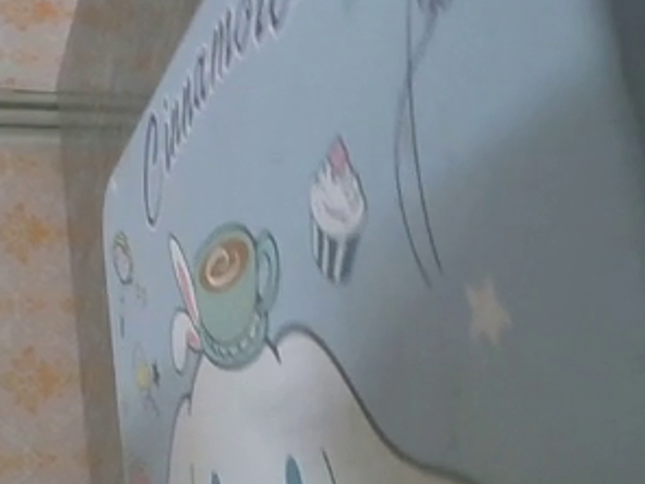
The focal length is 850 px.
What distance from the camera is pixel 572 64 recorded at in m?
0.081

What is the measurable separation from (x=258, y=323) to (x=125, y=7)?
43.0 centimetres

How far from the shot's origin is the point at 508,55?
8.7 centimetres

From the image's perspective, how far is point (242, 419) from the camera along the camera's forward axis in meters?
0.136

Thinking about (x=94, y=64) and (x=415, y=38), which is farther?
(x=94, y=64)

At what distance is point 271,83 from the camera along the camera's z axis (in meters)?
0.128

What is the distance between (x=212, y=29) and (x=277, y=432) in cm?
6.9

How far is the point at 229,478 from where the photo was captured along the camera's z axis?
14.1 centimetres

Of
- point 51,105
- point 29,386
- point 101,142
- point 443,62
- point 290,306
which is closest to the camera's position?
point 443,62

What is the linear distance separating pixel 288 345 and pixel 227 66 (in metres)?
0.050

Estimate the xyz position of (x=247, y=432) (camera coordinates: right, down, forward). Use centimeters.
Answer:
(-1.2, 3.0, 13.4)

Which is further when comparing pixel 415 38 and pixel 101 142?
pixel 101 142

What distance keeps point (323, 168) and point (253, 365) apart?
0.036 metres

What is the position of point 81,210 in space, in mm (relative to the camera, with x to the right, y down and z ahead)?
(-190, -25, 655)

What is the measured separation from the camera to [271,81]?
12.8 centimetres

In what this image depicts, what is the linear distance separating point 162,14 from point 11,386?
1.386 ft

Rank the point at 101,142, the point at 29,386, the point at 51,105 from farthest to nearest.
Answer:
the point at 51,105, the point at 29,386, the point at 101,142

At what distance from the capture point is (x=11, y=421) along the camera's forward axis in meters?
0.714

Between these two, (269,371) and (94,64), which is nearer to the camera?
(269,371)

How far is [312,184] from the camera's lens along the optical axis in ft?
0.374

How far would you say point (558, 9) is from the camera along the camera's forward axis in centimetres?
8.3

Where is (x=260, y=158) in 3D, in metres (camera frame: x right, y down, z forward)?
(-0.010, -0.013, 0.131)

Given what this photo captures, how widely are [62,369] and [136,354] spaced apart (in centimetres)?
60.0
